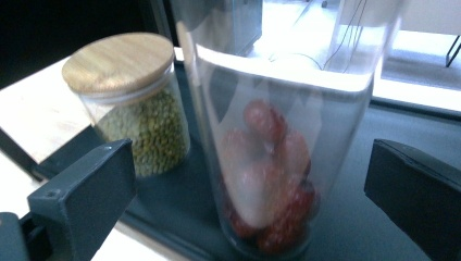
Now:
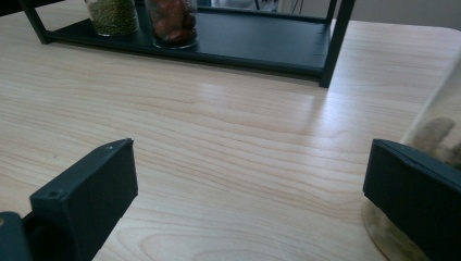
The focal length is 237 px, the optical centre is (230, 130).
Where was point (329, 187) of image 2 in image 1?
out of view
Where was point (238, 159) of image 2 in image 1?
out of view
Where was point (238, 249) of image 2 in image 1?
out of view
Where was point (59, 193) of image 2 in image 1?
on the gripper
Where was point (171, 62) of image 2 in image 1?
out of view
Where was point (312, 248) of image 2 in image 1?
out of view
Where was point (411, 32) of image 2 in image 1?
out of view
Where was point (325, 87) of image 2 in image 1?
out of view
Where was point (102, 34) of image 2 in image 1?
hidden
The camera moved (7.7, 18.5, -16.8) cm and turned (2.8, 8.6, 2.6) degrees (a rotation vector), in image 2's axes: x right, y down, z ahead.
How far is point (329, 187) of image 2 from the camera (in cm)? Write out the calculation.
Same point in image 1: out of view, so can't triangulate
Depth: about 15.1 cm
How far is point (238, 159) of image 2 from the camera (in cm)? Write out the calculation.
Same point in image 1: out of view, so can't triangulate
Depth: about 17.0 cm
